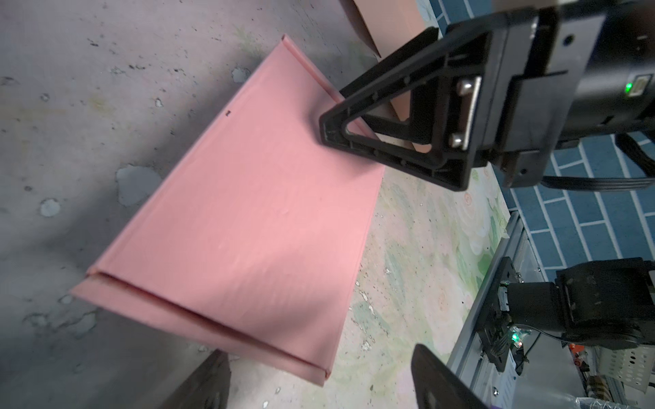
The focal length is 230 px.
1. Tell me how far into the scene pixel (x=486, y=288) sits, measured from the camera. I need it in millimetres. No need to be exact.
About 359 millimetres.
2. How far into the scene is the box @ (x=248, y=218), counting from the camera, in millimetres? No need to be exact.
About 103 millimetres.
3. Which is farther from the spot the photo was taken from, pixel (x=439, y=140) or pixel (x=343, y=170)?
Pixel (x=343, y=170).
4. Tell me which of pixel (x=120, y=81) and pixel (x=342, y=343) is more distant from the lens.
Pixel (x=342, y=343).
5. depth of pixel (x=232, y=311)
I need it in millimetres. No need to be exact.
About 89 millimetres.
